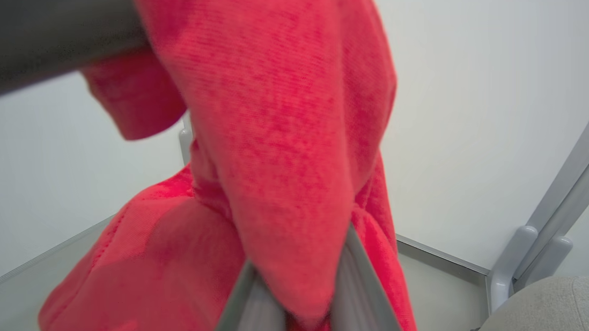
The camera depth at the spot at pixel (414, 230) is 27.4 in.
The range from the camera to the spot at pixel (50, 97) is 19.8 in.
The camera depth at the spot at pixel (122, 178) is 27.3 in.
